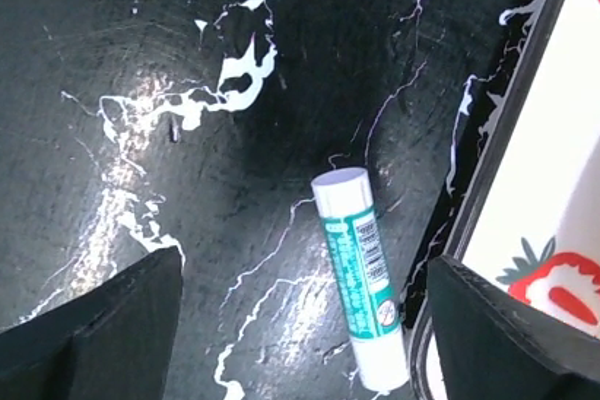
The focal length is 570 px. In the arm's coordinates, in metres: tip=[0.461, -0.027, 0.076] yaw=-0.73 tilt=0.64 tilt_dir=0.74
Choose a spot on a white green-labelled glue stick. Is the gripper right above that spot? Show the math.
White green-labelled glue stick: at (343, 190)
Spot straight below the gripper: (295, 201)
Offset right in the picture ≈ 0.015 m
Offset up in the picture ≈ 0.008 m
Picture right, in the arm's axes = (cos(yaw), sin(yaw)) = (cos(-0.73), sin(-0.73)) = (0.745, -0.667)
Picture up, in the arm's axes = (-sin(yaw), cos(yaw)) = (0.667, 0.745)
Move = offset right × picture right + offset up × picture up = 0.015 × (0.745, -0.667) + 0.008 × (0.667, 0.745) = (0.017, -0.004) m
New position = tip + move = (0.461, -0.027) + (0.017, -0.004) = (0.478, -0.031) m
Distance to move = √(0.017² + (-0.004)²) = 0.017 m
Lined up (within 0.02 m)? 0.017 < 0.02, so yes
